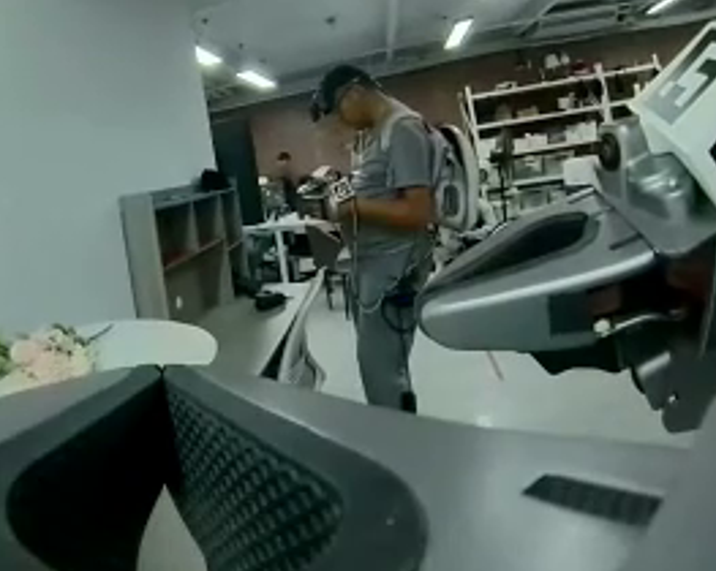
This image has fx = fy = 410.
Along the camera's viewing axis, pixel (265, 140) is 477.7 centimetres out.
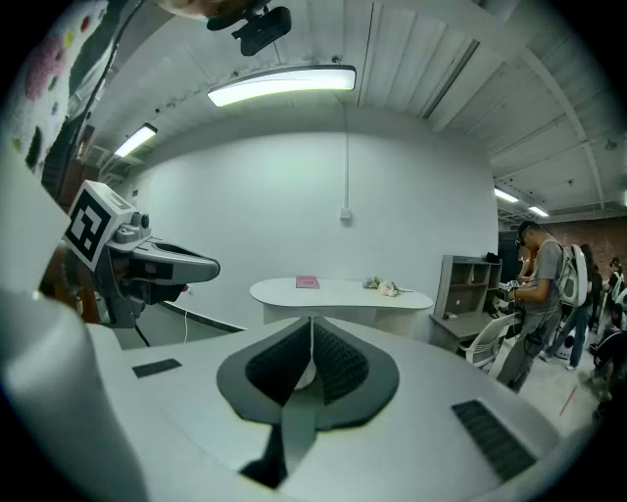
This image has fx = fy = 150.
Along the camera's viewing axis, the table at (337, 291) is 93.9 centimetres out.
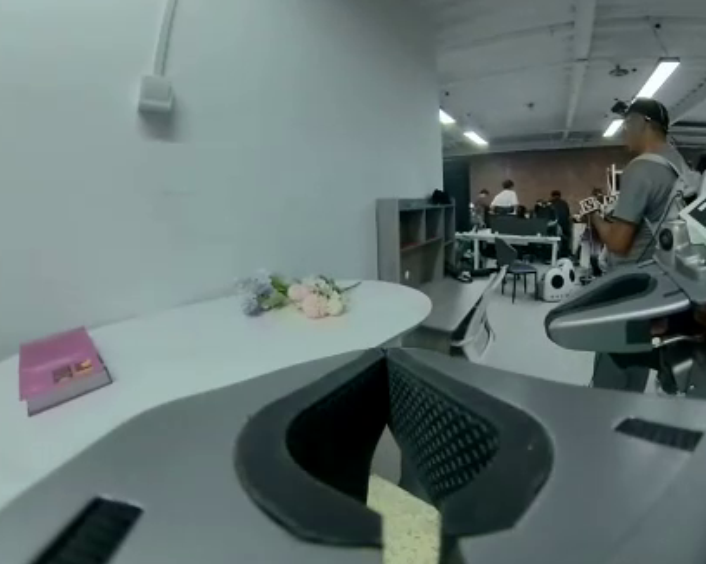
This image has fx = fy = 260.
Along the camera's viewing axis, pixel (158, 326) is 57.1 centimetres out.
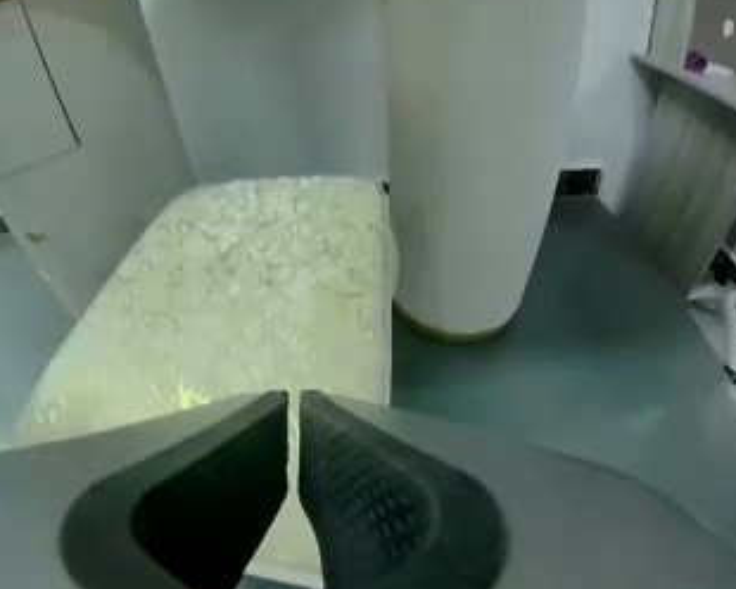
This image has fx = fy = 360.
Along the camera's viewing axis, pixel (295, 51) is 70.6 centimetres out.
